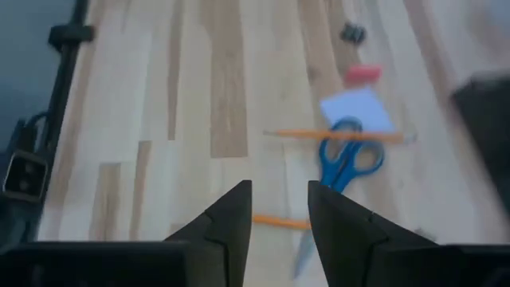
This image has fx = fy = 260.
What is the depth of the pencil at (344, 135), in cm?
33.9
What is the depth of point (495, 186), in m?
0.314
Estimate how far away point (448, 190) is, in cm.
31.1
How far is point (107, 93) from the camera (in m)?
0.338
